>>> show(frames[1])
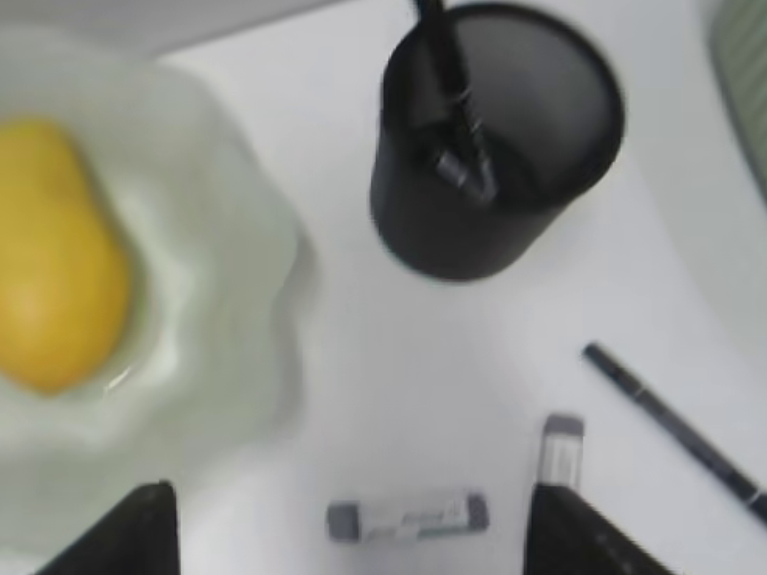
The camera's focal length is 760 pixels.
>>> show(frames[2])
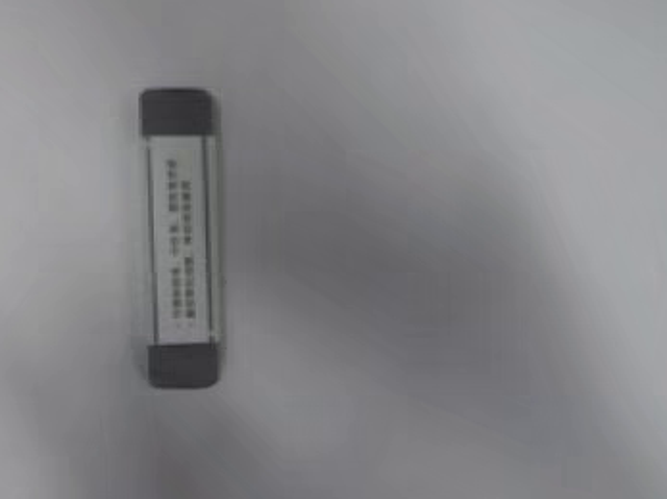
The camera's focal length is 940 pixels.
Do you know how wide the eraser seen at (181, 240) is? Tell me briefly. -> The eraser seen at (181, 240) measures 0.6 inches across.
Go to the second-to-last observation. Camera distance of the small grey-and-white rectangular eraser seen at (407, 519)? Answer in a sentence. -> Judging by eye, the small grey-and-white rectangular eraser seen at (407, 519) is 12.5 inches from the camera.
